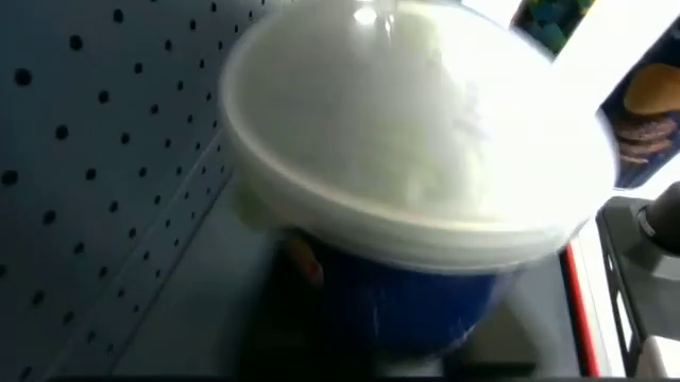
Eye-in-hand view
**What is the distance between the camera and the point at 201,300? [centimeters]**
The depth is 23.4 cm.

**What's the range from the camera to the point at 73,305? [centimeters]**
Depth: 17.7 cm.

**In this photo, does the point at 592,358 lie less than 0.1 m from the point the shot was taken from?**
No.

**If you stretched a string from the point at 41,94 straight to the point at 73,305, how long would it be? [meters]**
They're about 0.105 m apart.

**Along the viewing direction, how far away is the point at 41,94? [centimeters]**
Looks like 13.5 cm.

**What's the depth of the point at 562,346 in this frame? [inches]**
I'd estimate 9.1 in.

